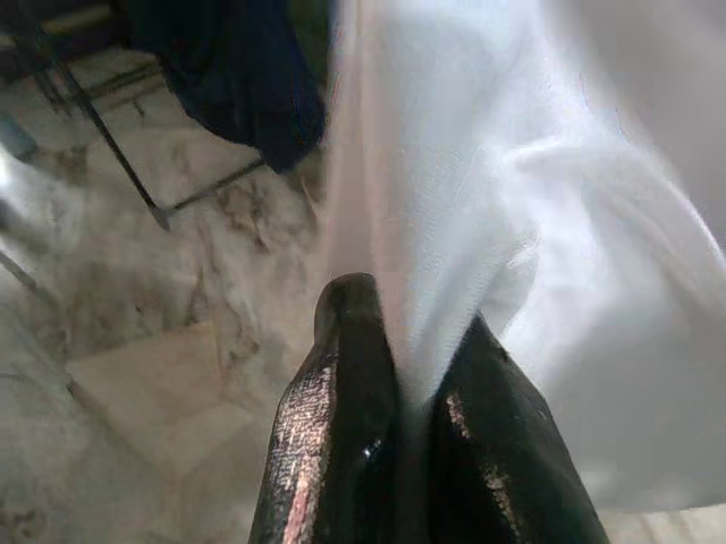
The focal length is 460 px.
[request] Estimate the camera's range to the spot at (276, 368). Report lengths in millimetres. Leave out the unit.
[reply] 897
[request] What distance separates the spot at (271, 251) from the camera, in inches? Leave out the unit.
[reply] 42.8
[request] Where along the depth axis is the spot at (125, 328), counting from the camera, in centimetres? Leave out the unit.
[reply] 96.7
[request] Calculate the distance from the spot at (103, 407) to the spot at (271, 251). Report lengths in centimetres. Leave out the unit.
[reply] 46.6
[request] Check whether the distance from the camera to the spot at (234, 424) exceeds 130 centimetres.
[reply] No
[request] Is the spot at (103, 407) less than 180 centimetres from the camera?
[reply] Yes
